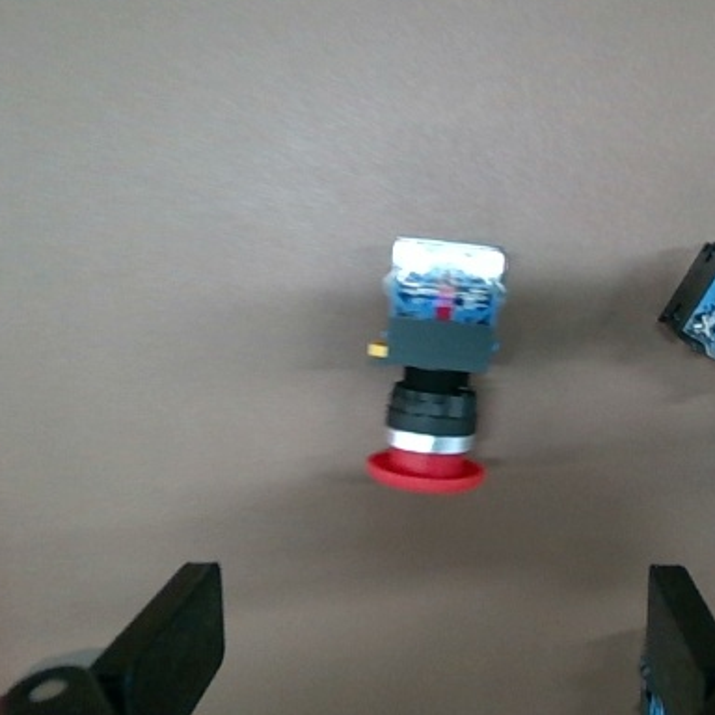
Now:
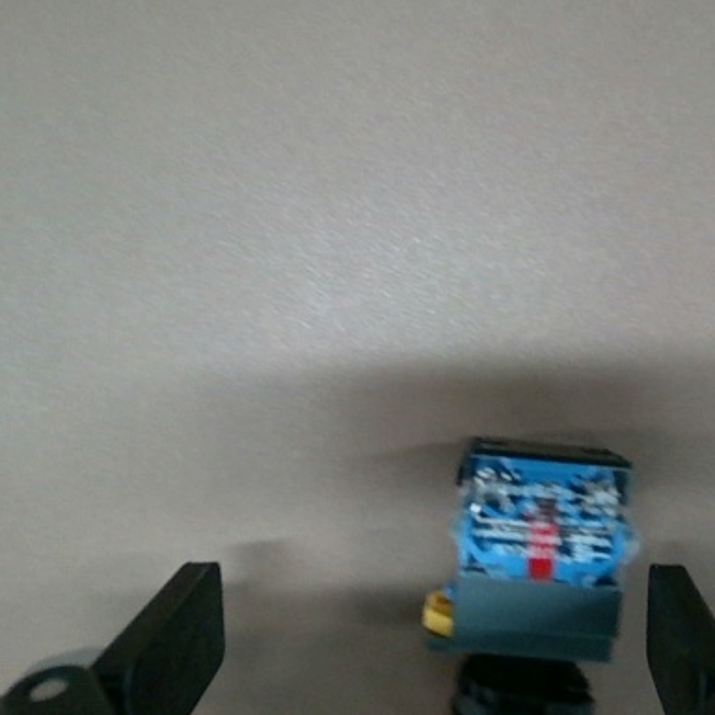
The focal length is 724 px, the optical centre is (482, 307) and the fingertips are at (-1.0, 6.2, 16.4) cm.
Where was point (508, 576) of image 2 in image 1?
[423, 318]
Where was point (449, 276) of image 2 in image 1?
[387, 127]
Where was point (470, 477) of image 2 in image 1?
[398, 257]
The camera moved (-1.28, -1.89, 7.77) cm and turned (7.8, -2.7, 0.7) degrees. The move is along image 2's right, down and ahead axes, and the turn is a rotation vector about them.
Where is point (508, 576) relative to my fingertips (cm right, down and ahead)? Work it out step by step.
Same point in image 1: (423, 318)
Lens distortion: small
Without the rotation = (423, 318) rotated by (-7.8, 2.7, -0.7) degrees = (458, 418)
Shift in y = 418 − 576 = -158 px
Pixels from centre = 418 − 307 = 111 px
Depth = (focal length × move down − pixels from centre × move ahead) / shift = (724 × (-1.89) − 111 × 7.77) / (-158) = (-1368.36 − 862.47) / (-158) = -2230.83 / (-158) = 14.1 cm
Right of the camera = (x − centre x) × depth / focal length = (508 − 482) × 14.1 / 724 = 0.5 cm
Down from the camera = (y − centre y) × depth / focal length = (576 − 307) × 14.1 / 724 = 5.2 cm
Offset = (right, down, depth) − fingertips = (0.5, 5.2, 14.1) − (-1.0, 6.2, 16.4) = (1.5, -1.0, -2.3) cm
If I closed now, would that point be between the fingertips? maybe
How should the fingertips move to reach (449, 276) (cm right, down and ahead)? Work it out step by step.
Same point in image 1: (387, 127)
Lens distortion: small
Without the rotation = (387, 127) rotated by (-7.8, 2.7, -0.7) degrees = (422, 230)
Shift in y = 230 − 276 = -46 px
Pixels from centre = 230 − 307 = -77 px
Depth = (focal length × move down − pixels from centre × move ahead) / shift = (724 × (-1.89) − (-77) × 7.77) / (-46) = (-1368.36 − (-598.29)) / (-46) = -770.07 / (-46) = 16.7 cm
Right of the camera = (x − centre x) × depth / focal length = (449 − 482) × 16.7 / 724 = -0.8 cm
Down from the camera = (y − centre y) × depth / focal length = (276 − 307) × 16.7 / 724 = -0.7 cm
Offset = (right, down, depth) − fingertips = (-0.8, -0.7, 16.7) − (-1.0, 6.2, 16.4) = (0.2, -6.9, 0.3) cm
If I closed now, would that point be between the fingertips? no
